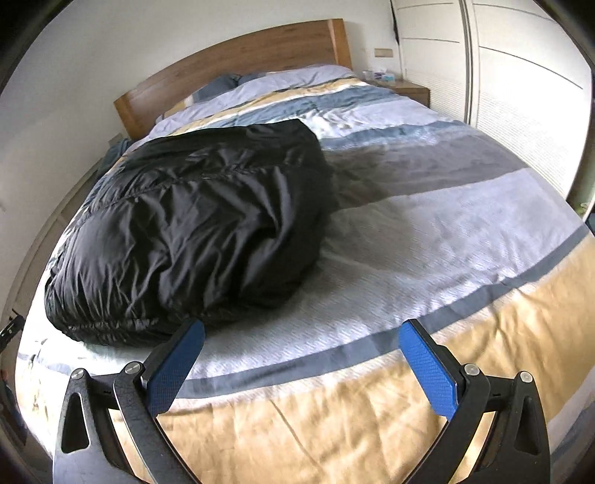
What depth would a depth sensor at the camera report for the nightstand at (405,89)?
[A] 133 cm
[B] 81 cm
[A]

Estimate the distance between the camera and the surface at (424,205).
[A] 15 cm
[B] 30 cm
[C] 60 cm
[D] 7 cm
[B]

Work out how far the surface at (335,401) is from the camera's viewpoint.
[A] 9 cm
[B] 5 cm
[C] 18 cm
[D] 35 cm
[C]

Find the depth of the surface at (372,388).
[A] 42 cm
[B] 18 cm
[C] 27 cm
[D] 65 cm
[B]

